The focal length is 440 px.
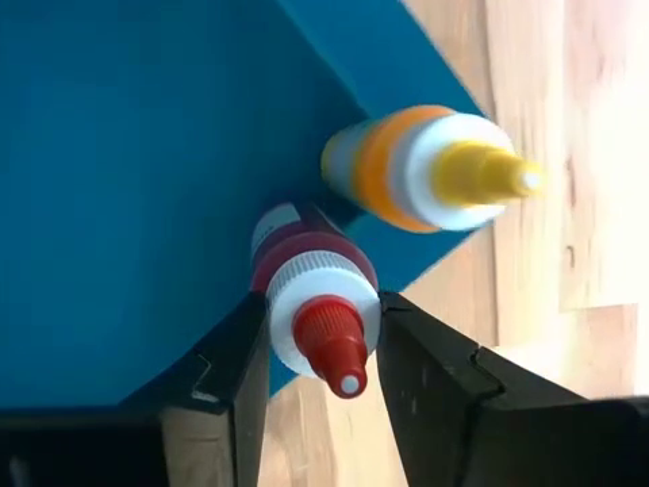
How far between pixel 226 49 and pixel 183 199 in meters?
0.065

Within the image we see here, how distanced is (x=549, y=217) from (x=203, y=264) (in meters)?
0.162

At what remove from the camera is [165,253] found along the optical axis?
18.9 centimetres

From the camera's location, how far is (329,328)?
89 mm

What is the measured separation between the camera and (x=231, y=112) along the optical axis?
0.602 ft

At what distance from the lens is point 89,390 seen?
0.195m

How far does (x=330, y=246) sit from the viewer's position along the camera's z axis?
0.113 m

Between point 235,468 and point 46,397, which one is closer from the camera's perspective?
point 235,468

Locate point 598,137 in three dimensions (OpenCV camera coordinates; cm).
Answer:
(12.5, -4.9, 21.2)

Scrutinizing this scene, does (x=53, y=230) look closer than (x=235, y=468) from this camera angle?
No

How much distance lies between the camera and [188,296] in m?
0.194

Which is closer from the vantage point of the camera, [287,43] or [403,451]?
[403,451]

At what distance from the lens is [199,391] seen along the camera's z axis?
6.0 cm

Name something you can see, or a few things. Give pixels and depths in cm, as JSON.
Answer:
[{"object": "yellow-tipped bottle", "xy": [426, 171], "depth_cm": 10.2}, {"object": "blue tray", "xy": [61, 203], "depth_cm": 17.8}]

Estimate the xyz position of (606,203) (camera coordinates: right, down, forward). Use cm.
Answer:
(13.2, -1.9, 21.9)

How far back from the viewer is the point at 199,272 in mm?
193

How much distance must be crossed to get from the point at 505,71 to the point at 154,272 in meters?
0.177

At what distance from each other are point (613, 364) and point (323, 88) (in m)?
0.201
